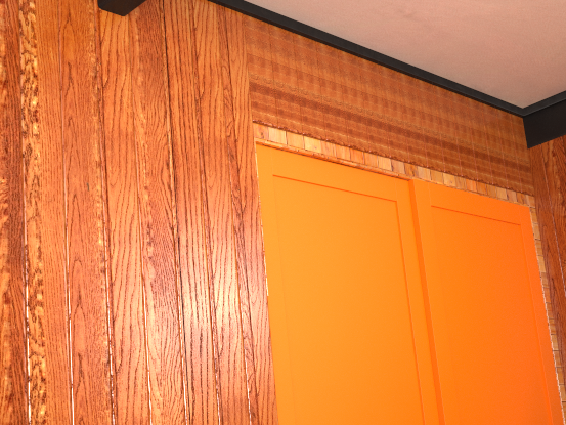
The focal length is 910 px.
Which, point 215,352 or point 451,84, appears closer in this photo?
point 215,352

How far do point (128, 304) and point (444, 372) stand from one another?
4.72 feet

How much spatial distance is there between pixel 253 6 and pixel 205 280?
41.6 inches

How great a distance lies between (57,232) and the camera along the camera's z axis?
254 cm

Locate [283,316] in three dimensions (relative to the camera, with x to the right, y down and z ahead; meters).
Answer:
(0.00, 0.35, 3.06)

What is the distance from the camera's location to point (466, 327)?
12.2 feet

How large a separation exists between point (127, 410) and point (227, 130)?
1.01 meters

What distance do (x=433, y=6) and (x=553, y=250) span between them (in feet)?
4.73

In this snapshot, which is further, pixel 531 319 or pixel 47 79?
pixel 531 319

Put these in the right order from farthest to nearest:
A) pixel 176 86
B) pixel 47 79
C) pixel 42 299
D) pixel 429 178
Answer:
pixel 429 178, pixel 176 86, pixel 47 79, pixel 42 299

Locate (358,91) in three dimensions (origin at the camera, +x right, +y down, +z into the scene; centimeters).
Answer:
(30, -48, 361)

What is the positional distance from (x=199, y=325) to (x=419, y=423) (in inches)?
42.9

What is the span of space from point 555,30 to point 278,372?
182 centimetres

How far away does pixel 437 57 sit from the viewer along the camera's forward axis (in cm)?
382

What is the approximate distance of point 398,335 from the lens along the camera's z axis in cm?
345

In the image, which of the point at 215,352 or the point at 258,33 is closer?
the point at 215,352

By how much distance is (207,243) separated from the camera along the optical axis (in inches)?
113

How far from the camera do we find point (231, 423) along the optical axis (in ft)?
9.00

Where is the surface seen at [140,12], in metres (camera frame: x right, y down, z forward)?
(-0.44, -0.63, 2.96)

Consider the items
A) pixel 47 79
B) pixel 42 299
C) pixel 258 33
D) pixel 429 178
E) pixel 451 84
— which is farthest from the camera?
pixel 451 84

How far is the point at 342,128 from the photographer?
3.48m

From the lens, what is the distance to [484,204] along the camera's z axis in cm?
403

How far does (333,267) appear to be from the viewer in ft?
10.9
